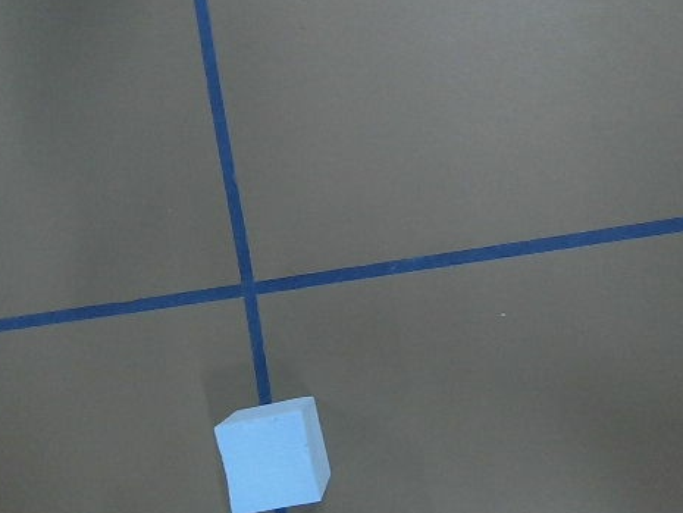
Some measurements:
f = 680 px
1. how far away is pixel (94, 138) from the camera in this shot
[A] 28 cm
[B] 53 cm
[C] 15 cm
[B]
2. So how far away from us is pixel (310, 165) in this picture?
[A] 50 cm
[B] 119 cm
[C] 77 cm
[A]
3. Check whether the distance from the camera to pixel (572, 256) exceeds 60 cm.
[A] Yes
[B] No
[B]
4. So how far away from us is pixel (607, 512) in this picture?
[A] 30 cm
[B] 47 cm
[B]
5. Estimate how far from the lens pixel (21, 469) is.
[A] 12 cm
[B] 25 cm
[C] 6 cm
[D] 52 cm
[D]
